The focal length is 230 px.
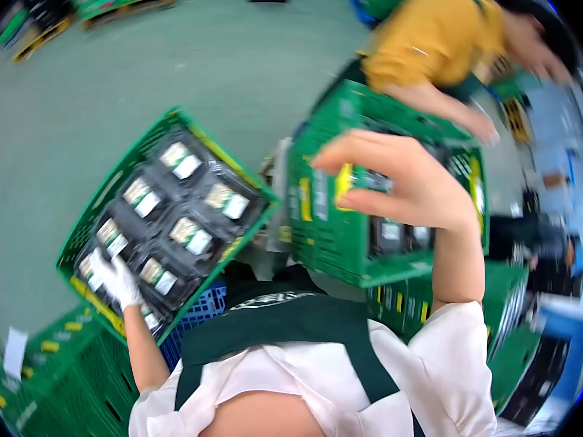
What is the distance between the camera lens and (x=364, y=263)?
379mm

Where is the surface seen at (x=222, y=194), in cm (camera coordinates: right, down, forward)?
(-17.3, -6.1, 54.5)

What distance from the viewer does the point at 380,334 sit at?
212mm

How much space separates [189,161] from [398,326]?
139.4 cm

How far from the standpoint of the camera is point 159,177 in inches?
19.77

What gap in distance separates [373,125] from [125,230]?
70.0 centimetres

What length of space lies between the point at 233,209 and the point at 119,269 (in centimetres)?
32.7

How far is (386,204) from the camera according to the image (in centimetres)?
16.9

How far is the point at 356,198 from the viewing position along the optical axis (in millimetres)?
172

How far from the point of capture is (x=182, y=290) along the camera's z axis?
1.708ft

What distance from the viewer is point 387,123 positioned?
52.2 cm

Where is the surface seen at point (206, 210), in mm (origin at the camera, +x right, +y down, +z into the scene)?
(-215, -21, 541)

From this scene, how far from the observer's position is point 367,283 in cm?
37.3

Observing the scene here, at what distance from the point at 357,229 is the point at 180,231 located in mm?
417

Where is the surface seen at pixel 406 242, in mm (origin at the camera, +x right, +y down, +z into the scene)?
(352, 73, 618)

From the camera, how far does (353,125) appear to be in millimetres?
390
